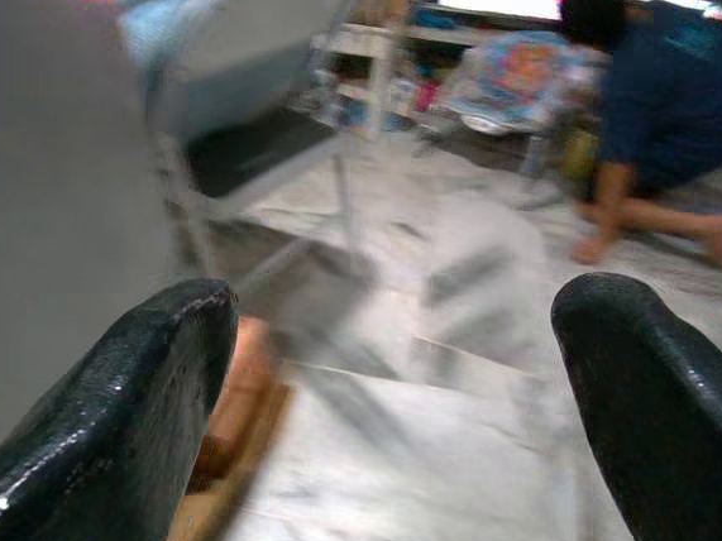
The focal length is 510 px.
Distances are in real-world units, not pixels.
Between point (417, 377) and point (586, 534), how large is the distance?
15.61 inches

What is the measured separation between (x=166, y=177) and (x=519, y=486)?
31.38 inches

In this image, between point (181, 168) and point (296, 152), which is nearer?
point (181, 168)

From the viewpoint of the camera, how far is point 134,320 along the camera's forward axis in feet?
0.244

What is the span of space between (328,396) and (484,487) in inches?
13.02

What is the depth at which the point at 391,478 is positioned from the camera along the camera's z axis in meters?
0.897

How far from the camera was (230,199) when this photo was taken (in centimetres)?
85.3

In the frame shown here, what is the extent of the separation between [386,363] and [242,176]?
48.9 centimetres

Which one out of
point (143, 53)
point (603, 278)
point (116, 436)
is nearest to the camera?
point (116, 436)

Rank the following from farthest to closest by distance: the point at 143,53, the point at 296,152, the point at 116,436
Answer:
the point at 296,152, the point at 143,53, the point at 116,436

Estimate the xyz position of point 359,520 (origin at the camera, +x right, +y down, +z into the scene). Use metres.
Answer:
(-0.003, 0.411, 0.843)

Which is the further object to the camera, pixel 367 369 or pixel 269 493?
pixel 367 369

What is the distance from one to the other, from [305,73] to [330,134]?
0.133 meters

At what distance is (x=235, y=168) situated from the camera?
90.4cm

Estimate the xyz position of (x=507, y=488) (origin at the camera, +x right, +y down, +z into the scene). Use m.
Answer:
(0.255, 0.380, 0.898)

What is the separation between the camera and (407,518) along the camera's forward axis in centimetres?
85.0

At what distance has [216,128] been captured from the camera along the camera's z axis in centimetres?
93.9

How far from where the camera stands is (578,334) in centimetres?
9.2

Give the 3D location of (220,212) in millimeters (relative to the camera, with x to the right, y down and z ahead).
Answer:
(-234, -96, 848)

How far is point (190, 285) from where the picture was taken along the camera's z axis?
3.82 inches

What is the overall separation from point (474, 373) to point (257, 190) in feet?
1.924

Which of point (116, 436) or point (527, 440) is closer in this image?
point (116, 436)

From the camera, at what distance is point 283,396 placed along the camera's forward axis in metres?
0.988
